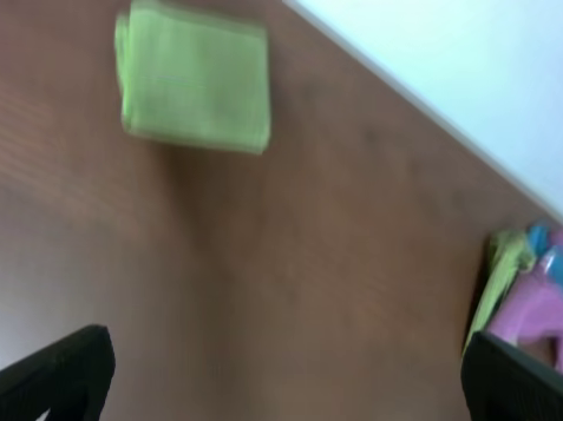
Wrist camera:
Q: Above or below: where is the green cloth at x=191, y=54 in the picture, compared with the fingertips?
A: Above.
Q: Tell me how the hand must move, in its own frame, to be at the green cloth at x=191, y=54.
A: 97mm to the left, then 45mm up, then 355mm forward.
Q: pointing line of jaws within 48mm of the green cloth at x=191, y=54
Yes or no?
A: No.
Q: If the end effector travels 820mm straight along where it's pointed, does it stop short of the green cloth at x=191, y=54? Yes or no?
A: No.
